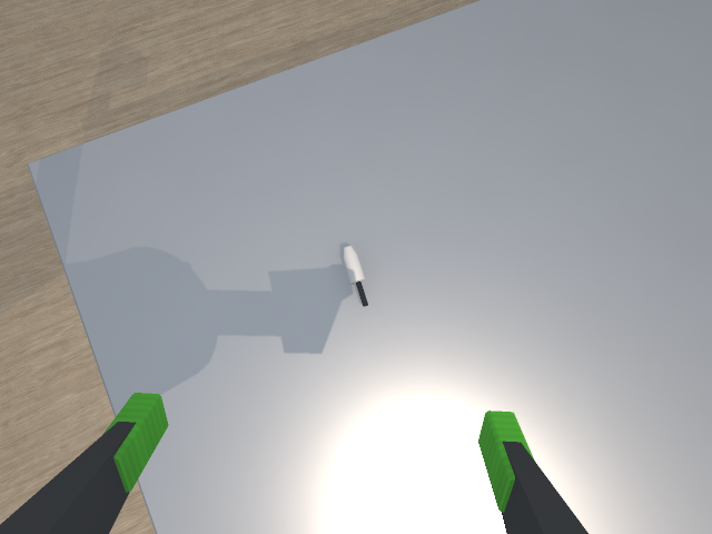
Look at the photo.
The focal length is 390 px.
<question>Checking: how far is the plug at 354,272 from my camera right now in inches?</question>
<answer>10.6</answer>
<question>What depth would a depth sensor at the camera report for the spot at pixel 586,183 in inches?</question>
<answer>12.2</answer>
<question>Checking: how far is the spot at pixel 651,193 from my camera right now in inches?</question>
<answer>12.3</answer>
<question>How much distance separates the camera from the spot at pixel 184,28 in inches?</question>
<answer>55.7</answer>
